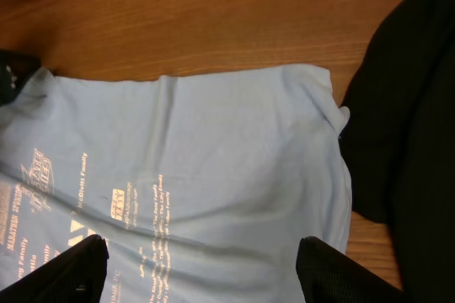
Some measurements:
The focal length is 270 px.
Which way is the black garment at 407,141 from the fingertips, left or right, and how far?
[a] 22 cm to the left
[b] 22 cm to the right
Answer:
[b]
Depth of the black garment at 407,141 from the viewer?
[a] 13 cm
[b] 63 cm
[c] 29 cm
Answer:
[c]
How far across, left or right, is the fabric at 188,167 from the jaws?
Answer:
2 cm to the left
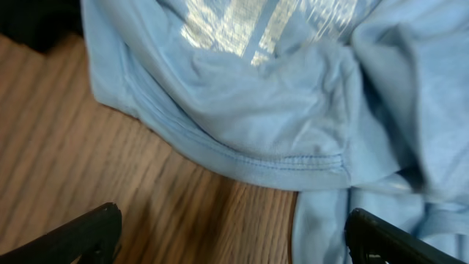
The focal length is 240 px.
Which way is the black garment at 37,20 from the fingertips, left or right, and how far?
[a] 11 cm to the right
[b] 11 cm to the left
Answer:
[b]
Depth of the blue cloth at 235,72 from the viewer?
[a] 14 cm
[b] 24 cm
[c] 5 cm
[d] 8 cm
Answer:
[a]
